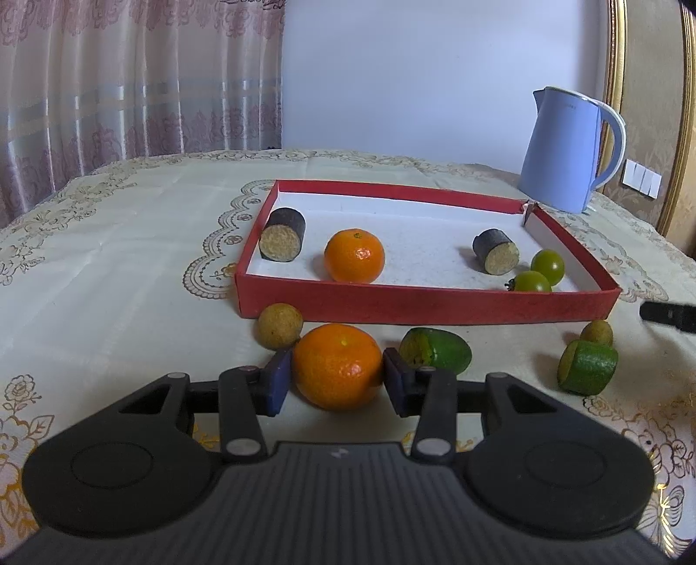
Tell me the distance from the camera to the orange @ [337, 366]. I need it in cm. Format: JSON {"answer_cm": 13.1}
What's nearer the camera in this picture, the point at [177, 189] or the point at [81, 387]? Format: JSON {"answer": "point at [81, 387]"}
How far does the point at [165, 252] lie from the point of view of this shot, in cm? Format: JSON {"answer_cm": 26.1}
